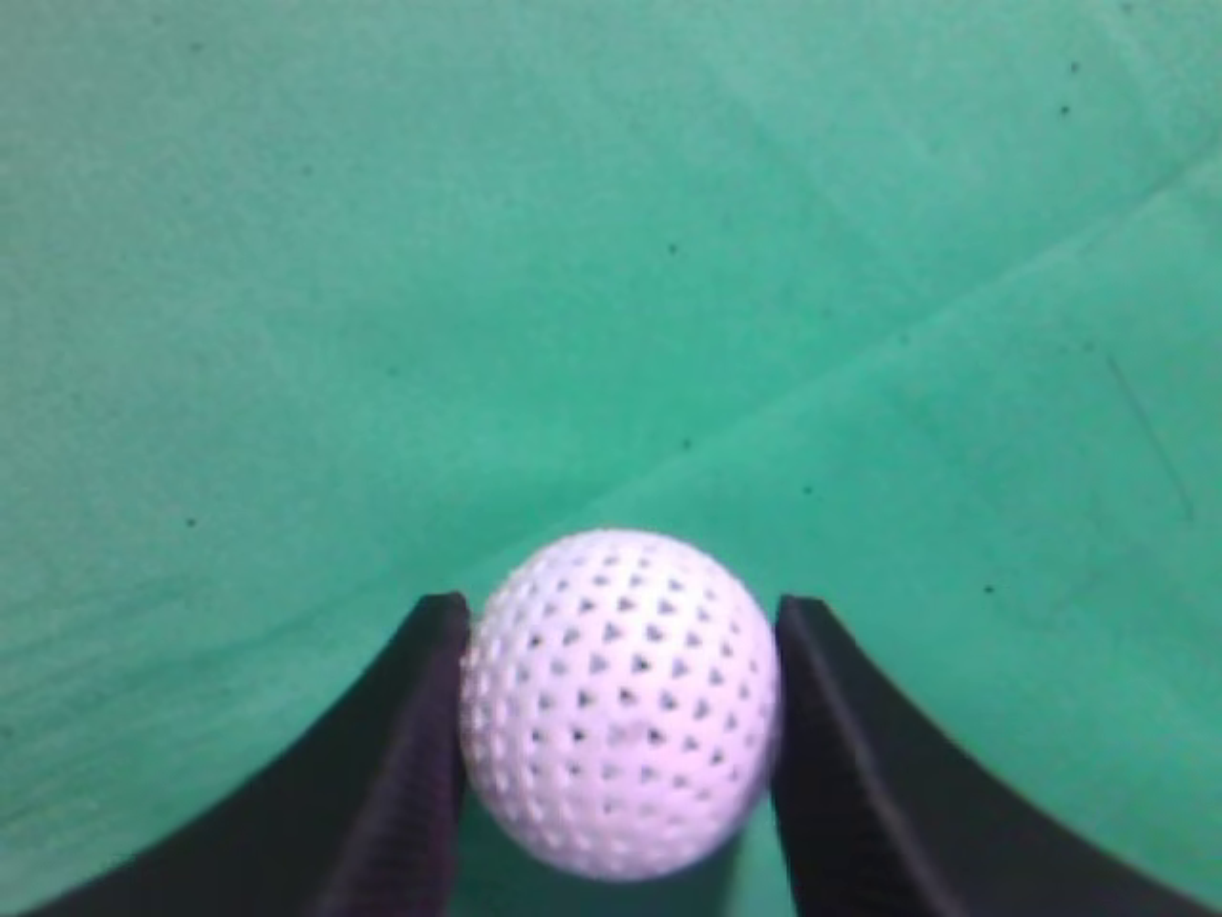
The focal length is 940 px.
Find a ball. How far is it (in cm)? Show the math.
Position in the image: (621, 702)
Edges: (620, 530), (620, 879)
Size in the image = 879 − 530 = 349 px
Actual size ≈ 3.7 cm
Depth = focal length × actual size / size in the image = 940 × 3.7 / 349 = 10.0 cm
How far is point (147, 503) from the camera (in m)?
0.129
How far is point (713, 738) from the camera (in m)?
0.098
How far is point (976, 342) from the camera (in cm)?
14.1
